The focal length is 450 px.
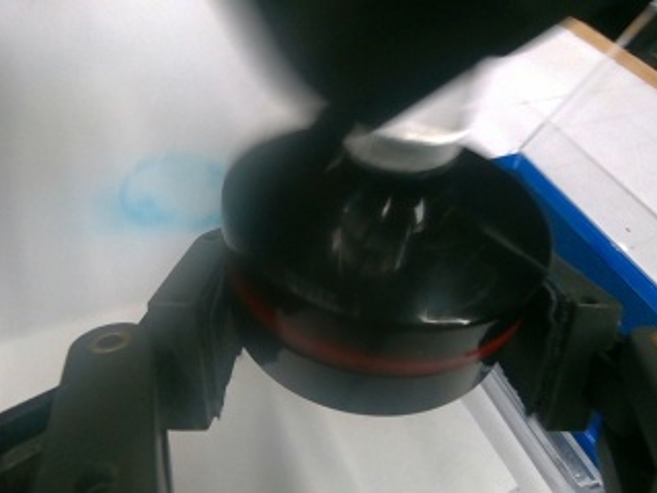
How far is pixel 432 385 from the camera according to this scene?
75mm

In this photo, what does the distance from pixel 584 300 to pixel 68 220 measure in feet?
0.560

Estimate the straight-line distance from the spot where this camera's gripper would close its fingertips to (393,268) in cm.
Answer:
4.1

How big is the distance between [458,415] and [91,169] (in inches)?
6.82

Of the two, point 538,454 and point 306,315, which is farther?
point 538,454

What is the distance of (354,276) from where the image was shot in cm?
7.0

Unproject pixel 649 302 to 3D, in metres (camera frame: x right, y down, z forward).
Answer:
(0.130, 0.023, 0.180)

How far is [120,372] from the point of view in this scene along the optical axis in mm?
61

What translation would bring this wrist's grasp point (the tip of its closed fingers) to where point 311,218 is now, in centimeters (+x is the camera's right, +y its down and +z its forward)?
(-1.1, -1.1, -3.8)

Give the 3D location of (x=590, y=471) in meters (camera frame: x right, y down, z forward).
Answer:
(0.074, 0.063, 0.125)

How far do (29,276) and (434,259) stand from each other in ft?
0.466

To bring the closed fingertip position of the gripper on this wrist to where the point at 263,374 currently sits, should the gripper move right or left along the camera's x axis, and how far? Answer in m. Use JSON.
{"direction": "left", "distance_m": 0.029}

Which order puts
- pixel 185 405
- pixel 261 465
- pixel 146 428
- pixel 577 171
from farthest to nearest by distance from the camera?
pixel 577 171, pixel 261 465, pixel 185 405, pixel 146 428

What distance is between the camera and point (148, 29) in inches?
10.45

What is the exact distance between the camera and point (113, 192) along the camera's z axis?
181 mm

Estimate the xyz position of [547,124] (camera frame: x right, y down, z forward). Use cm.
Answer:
(14.3, -8.0, 29.1)

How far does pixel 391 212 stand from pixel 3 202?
16.3cm

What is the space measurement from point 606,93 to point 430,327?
364mm

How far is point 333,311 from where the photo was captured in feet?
0.219

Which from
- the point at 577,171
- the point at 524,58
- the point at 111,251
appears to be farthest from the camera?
the point at 524,58

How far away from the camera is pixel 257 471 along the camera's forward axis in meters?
0.126

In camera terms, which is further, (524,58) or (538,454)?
(524,58)

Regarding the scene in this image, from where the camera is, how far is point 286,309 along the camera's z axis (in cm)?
7.0

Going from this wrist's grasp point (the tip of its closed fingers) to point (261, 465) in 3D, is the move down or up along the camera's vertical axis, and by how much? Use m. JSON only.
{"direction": "down", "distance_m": 0.056}

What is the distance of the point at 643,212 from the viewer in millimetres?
249

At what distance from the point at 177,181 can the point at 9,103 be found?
0.295ft

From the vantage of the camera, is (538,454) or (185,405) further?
(538,454)
